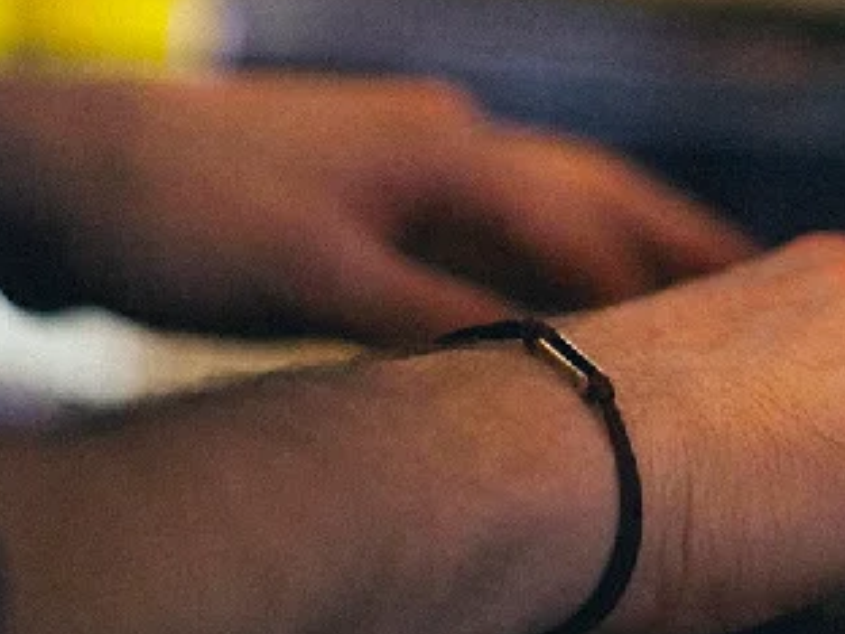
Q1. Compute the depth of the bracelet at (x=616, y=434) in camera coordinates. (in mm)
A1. 635 millimetres

